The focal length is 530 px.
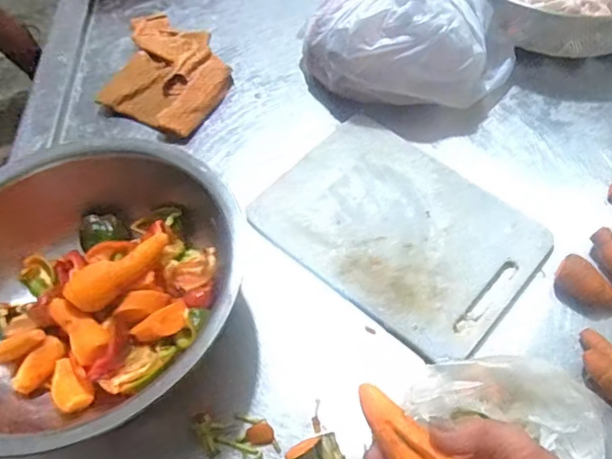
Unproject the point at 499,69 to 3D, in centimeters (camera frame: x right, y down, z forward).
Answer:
(29.6, -24.6, 77.9)

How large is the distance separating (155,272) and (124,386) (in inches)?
5.32

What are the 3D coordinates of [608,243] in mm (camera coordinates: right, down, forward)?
(373, 18, 605)

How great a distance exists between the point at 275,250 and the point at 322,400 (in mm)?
199

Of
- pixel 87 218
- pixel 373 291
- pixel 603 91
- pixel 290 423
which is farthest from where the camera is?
pixel 603 91

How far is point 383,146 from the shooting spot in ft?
2.457

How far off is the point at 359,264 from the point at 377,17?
1.069 ft

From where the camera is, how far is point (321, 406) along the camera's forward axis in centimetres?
58.4

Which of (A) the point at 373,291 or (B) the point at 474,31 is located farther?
(B) the point at 474,31

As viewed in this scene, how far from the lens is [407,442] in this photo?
34.9 centimetres

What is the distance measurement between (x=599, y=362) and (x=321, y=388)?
1.007ft

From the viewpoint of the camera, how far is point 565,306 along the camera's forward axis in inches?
23.53

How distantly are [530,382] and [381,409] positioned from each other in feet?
0.786

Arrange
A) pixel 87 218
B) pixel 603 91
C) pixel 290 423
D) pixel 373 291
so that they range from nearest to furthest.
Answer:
pixel 290 423 → pixel 373 291 → pixel 87 218 → pixel 603 91

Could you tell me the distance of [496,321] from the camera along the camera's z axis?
1.975ft

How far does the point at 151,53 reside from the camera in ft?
2.936

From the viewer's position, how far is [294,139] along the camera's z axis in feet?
2.658

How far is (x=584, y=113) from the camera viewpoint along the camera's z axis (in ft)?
2.457

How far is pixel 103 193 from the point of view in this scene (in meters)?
0.708

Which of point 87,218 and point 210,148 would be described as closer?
point 87,218

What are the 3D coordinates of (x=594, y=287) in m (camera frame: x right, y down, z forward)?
(0.343, 0.070, 0.585)

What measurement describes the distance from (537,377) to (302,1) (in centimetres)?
76.0

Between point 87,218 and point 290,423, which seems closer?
point 290,423
